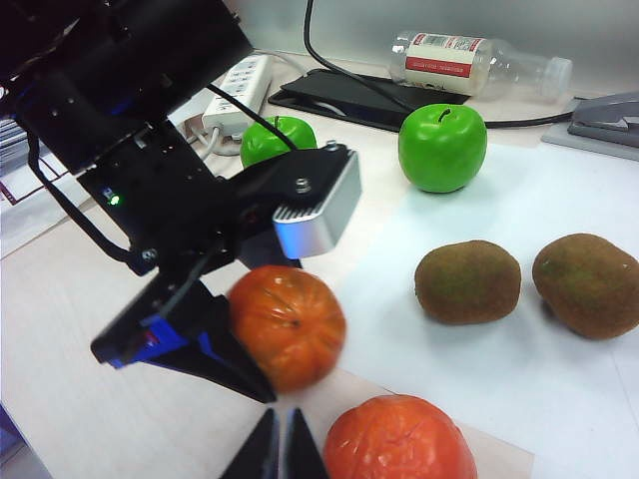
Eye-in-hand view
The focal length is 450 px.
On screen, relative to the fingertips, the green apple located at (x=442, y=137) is higher.
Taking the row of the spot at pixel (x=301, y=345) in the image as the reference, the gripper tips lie below it.
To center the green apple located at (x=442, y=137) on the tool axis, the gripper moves 10 cm to the right and 5 cm down.
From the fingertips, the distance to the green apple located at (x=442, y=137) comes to 34 cm.
